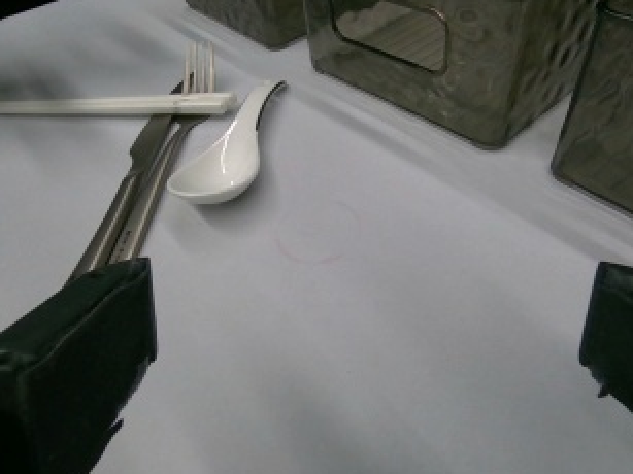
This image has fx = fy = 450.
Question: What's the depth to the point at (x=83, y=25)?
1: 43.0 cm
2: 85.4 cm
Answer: 1

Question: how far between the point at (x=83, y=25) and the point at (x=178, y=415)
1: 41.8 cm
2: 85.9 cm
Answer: 1

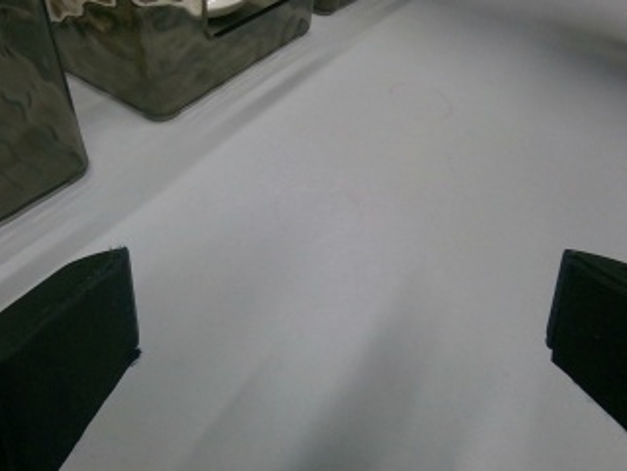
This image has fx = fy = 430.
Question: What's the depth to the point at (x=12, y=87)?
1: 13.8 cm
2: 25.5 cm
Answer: 1

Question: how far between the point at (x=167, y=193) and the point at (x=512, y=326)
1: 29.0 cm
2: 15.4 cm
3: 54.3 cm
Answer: 2

